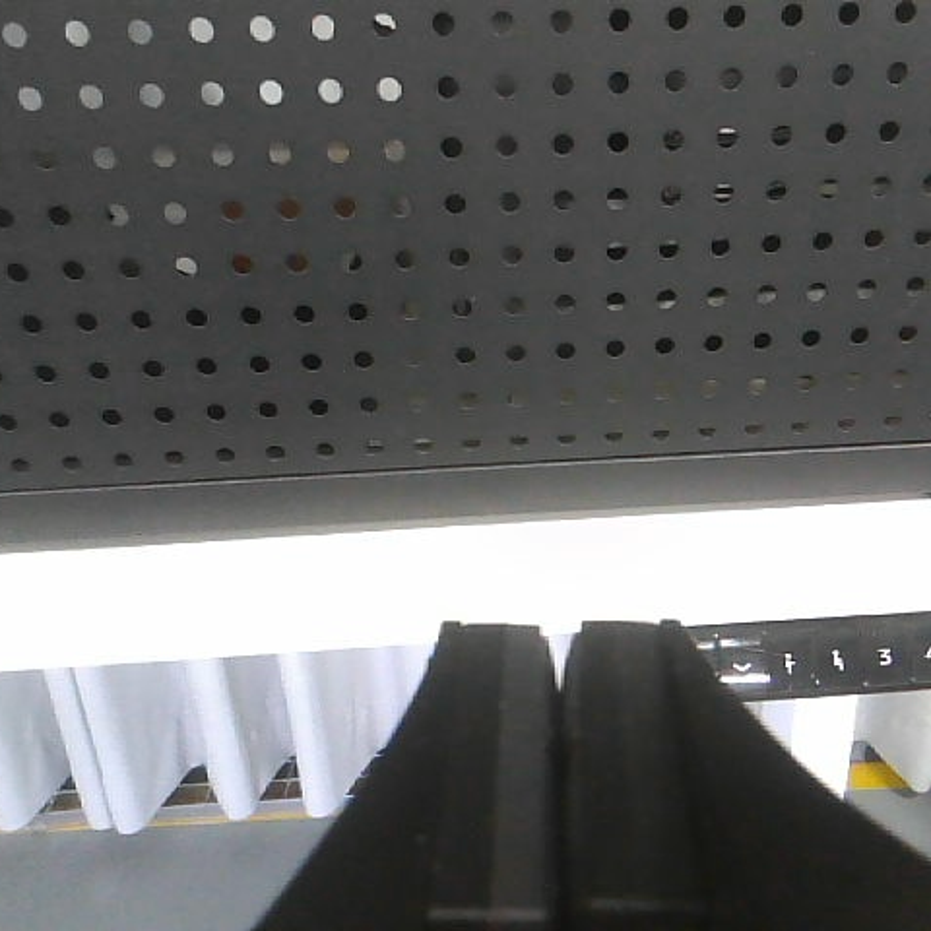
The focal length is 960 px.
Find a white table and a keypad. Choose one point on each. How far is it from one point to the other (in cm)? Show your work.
White table: at (231, 573), depth ≈ 31.9 cm
Keypad: at (834, 658), depth ≈ 32.6 cm
Difference in the image plane ≈ 20.3 cm
Depth difference = 32.6 − 31.9 = 0.7 cm
Distance = √(difference in the image plane² + depth difference²) = √(20.3² + 0.7²) = 20.3 cm
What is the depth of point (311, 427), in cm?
31.0
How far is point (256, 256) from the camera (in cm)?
28.3
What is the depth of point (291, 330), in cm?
29.4
